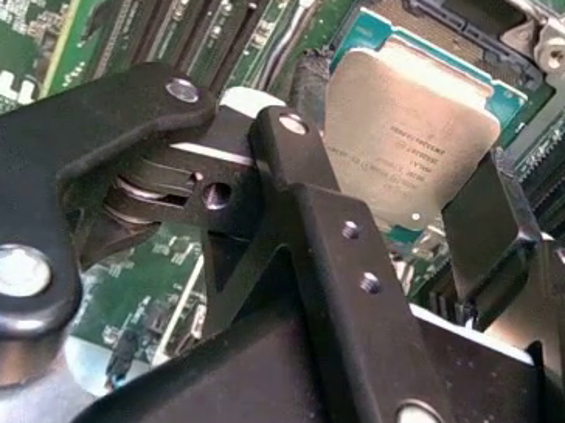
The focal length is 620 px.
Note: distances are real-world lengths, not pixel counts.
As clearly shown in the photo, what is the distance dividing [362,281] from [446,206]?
8.4 centimetres

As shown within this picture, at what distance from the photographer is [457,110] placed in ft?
0.452

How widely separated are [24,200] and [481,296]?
0.298 ft

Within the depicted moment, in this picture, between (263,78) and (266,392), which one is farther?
(263,78)

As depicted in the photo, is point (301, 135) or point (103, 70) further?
point (103, 70)

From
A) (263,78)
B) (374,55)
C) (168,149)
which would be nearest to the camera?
(168,149)

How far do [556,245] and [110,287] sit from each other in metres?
0.154

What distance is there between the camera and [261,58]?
0.521 ft

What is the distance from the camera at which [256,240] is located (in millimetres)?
98

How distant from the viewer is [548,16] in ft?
0.456

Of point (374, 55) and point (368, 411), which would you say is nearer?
point (368, 411)

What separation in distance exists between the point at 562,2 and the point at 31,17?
134mm

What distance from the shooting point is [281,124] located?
0.109m

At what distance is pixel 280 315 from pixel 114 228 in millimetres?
40

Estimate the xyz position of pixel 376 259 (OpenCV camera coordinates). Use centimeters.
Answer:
(1.3, 0.6, 8.2)

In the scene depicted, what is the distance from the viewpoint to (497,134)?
0.462 ft

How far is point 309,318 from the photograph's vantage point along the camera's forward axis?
7.5 cm

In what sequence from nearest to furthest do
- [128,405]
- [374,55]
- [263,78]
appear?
[128,405] < [374,55] < [263,78]

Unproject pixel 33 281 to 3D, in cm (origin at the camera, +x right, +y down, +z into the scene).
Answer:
(-2.4, 0.7, 6.4)

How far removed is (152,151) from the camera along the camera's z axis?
101mm

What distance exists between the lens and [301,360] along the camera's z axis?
0.071m

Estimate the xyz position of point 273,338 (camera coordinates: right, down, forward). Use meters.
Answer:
(-0.001, 0.015, 0.072)

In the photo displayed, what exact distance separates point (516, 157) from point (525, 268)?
63 millimetres
